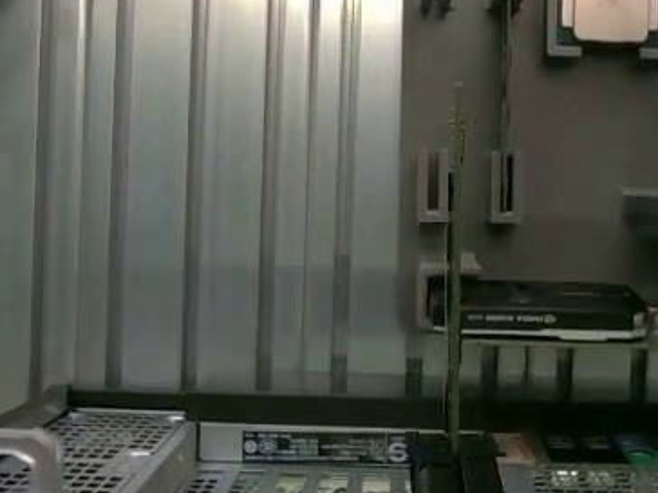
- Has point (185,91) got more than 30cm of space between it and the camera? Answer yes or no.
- yes
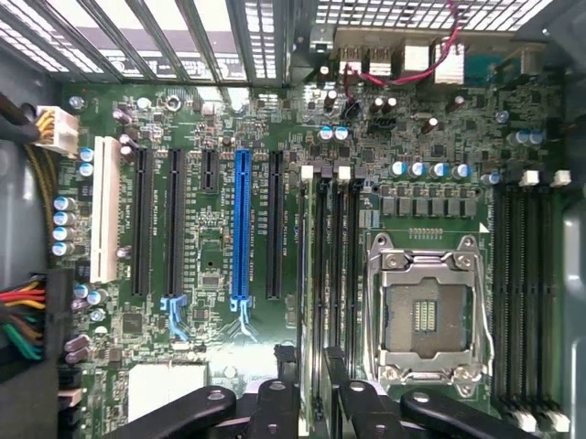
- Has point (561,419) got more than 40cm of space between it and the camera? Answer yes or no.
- no
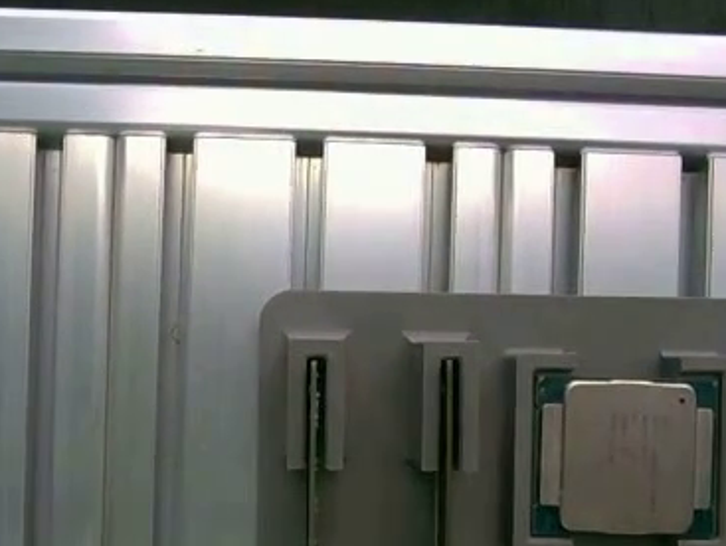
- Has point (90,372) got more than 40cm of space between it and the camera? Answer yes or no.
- no
